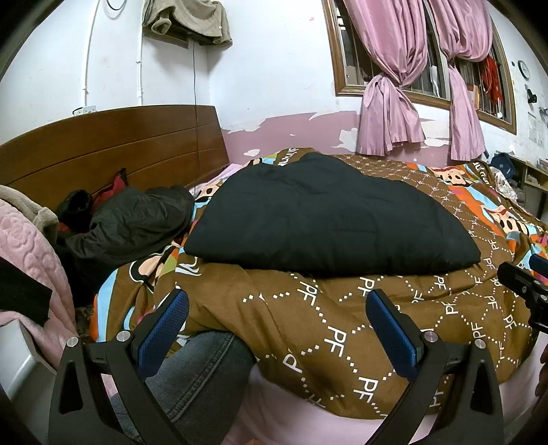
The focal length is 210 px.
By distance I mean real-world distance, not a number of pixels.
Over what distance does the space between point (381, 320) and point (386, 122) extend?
139.6cm

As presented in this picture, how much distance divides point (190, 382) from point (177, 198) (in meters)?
0.561

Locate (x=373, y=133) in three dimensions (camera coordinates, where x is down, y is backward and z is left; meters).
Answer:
(-0.650, -1.169, -0.656)

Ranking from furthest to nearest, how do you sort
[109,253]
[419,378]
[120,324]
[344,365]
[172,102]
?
1. [172,102]
2. [109,253]
3. [120,324]
4. [344,365]
5. [419,378]

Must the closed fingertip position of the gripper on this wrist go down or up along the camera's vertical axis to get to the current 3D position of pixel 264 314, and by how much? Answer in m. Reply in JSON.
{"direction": "down", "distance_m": 0.059}

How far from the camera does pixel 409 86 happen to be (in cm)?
100.5

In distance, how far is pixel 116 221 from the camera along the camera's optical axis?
35.6cm

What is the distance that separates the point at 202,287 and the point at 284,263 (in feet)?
0.371

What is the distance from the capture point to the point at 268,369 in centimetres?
21.8

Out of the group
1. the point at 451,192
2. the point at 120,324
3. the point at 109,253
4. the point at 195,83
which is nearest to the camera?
the point at 120,324

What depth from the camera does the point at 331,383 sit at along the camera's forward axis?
0.190m

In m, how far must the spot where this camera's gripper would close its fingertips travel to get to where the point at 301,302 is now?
0.139

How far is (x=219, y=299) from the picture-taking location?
0.232m

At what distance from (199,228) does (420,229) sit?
345 mm

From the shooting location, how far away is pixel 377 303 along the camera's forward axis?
0.092 meters

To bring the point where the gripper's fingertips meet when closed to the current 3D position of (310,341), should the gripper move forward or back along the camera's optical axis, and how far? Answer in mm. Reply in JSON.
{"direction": "forward", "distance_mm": 91}

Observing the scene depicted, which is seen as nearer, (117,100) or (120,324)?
(120,324)

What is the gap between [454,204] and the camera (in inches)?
19.76

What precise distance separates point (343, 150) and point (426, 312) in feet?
4.301

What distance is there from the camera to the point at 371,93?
1.049 meters

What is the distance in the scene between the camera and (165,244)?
18.00 inches

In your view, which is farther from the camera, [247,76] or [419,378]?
[247,76]

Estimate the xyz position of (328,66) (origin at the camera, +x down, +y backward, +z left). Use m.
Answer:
(-1.114, -1.064, -0.368)

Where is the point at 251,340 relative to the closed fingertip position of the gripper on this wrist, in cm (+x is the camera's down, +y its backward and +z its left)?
(8.9, -8.5, 2.5)

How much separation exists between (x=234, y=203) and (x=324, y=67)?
1.369 meters

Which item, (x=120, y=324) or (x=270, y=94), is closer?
(x=120, y=324)

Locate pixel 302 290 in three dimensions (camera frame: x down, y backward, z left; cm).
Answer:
(7.7, -27.0, -3.7)
